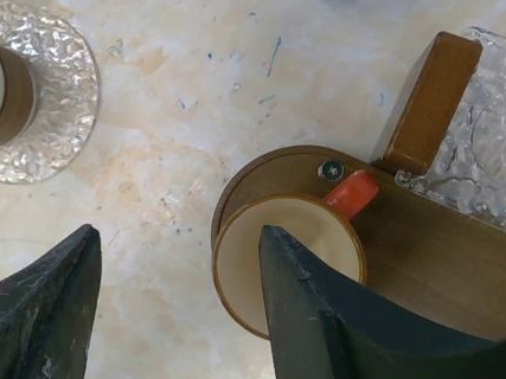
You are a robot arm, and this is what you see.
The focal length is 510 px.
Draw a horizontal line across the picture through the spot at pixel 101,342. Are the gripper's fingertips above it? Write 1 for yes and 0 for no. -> 1.
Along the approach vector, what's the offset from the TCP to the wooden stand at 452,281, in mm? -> Approximately 38 millimetres.
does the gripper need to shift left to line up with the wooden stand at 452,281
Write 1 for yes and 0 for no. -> 0
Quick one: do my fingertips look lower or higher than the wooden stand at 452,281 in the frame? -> Higher.
